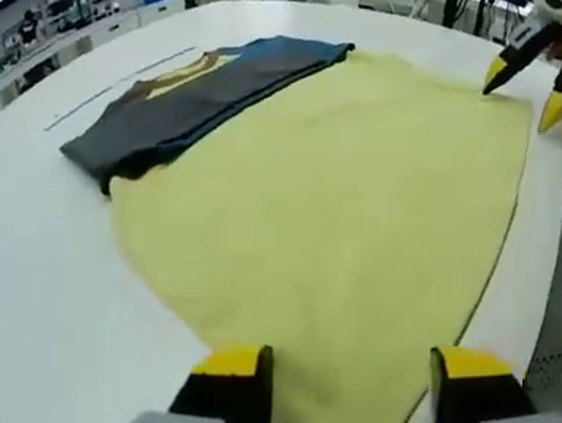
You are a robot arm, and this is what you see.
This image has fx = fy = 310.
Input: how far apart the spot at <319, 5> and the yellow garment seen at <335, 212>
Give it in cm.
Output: 77.0 centimetres
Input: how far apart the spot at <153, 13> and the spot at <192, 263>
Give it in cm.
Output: 248.5 centimetres
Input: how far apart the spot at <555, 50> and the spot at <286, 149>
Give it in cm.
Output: 33.1 centimetres
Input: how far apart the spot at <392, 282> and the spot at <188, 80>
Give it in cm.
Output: 33.5 centimetres
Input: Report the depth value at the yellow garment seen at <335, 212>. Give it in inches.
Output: 6.8 inches
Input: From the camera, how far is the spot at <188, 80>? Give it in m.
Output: 0.348 metres
